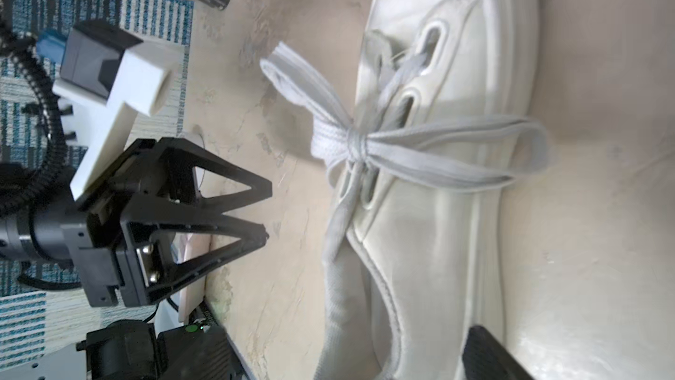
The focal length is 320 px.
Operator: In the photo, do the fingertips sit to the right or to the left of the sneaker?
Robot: Left
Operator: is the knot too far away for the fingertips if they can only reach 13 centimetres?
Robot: Nope
